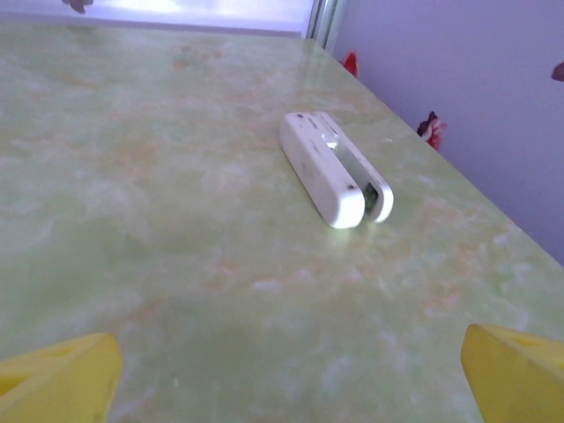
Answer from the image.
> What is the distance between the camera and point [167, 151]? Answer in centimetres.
approximately 24.3 cm
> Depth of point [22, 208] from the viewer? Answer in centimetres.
approximately 18.4 cm
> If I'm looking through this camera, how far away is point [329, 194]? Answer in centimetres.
approximately 21.1 cm
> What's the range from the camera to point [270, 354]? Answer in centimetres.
approximately 15.4 cm
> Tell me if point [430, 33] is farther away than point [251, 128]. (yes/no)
yes
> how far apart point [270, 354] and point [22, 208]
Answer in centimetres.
approximately 15.4 cm
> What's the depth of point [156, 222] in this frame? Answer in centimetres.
approximately 19.5 cm
